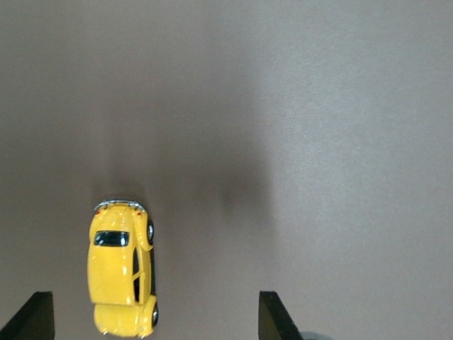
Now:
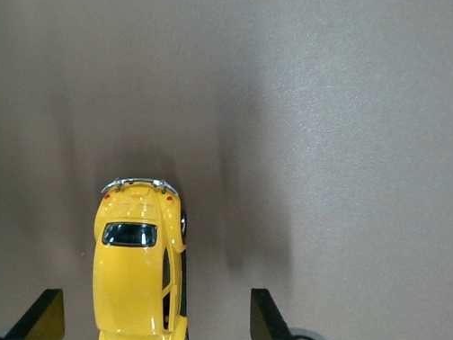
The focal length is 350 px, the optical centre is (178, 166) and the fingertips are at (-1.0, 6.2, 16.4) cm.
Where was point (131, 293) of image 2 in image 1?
[113, 278]
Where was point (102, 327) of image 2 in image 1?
[95, 302]
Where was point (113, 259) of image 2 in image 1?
[101, 255]
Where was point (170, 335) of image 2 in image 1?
[141, 306]
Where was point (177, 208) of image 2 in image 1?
[144, 220]
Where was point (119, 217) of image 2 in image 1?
[105, 227]
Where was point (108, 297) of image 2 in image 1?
[97, 281]
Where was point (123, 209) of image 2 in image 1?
[108, 221]
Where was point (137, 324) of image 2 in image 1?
[118, 299]
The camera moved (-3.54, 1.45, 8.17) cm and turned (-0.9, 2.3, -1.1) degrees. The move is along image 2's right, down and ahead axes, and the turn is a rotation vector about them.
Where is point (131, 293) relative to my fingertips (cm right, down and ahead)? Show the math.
In image 1: (113, 278)
Lens distortion: small
With the camera's turn undone = (113, 278) rotated by (0.9, -2.3, 1.1) degrees = (97, 271)
Shift in x = 97 − 131 = -34 px
Pixels from centre = 97 − 178 = -81 px
Depth = (focal length × move right − pixels from centre × move ahead) / shift = (350 × (-3.54) − (-81) × 8.17) / (-34) = (-1239 − (-661.77)) / (-34) = -577.23 / (-34) = 17.0 cm
Right of the camera = (x − centre x) × depth / focal length = (131 − 178) × 17.0 / 350 = -2.3 cm
Down from the camera = (y − centre y) × depth / focal length = (293 − 166) × 17.0 / 350 = 6.2 cm
From the fingertips = (right, down, depth) − fingertips = (-2.3, 6.2, 17.0) − (-1.0, 6.2, 16.4) = (-1.3, 0.0, 0.6) cm
Is that point where the fingertips would close? maybe
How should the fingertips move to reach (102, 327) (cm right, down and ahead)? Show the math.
In image 1: (95, 302)
Lens distortion: small
With the camera's turn undone = (95, 302) rotated by (0.9, -2.3, 1.1) degrees = (78, 295)
Shift in y = 295 − 327 = -32 px
Pixels from centre = 295 − 166 = 129 px
Depth = (focal length × move down − pixels from centre × move ahead) / shift = (350 × 1.45 − 129 × 8.17) / (-32) = (507.5 − 1053.93) / (-32) = -546.43 / (-32) = 17.1 cm
Right of the camera ≈ -3.8 cm
Down from the camera ≈ 8.0 cm
From the fingertips = (right, down, depth) − fingertips = (-3.8, 8.0, 17.1) − (-1.0, 6.2, 16.4) = (-2.8, 1.8, 0.7) cm
Is that point where the fingertips would close? maybe
